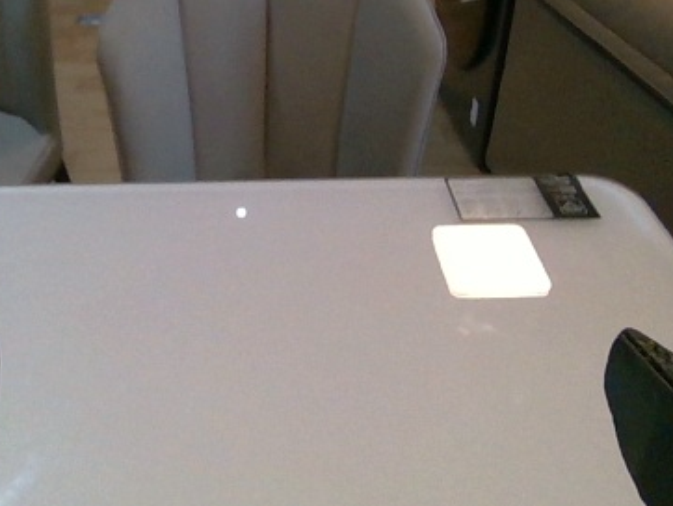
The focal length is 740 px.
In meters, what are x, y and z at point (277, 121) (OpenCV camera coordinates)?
(-0.090, -0.200, 1.117)

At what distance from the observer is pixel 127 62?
1000mm

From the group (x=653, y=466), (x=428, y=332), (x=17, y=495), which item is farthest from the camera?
(x=428, y=332)

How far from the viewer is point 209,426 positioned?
0.524m

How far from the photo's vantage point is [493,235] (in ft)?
2.415

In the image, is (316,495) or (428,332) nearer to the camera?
(316,495)

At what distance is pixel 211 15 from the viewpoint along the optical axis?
101.0 centimetres

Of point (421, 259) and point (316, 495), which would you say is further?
point (421, 259)

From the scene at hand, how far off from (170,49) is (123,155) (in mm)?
183

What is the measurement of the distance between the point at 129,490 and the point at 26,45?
1105 mm

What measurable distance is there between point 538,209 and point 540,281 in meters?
0.112

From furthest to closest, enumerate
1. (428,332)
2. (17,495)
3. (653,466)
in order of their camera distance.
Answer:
(428,332)
(17,495)
(653,466)

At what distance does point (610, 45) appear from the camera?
1.352m

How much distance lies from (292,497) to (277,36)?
0.727 m

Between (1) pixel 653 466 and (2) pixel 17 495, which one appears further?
(2) pixel 17 495

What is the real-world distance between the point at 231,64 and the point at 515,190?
468mm

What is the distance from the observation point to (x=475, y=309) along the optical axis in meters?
0.650

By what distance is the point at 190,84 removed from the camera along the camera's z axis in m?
1.066

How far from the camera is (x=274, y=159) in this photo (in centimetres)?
116.3

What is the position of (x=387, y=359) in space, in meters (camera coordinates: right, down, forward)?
(0.038, 0.082, 0.595)

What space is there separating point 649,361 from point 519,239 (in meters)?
0.649

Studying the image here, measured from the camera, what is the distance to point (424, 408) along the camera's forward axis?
0.557 meters

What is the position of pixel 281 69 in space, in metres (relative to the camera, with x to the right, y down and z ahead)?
(-0.081, -0.268, 1.066)
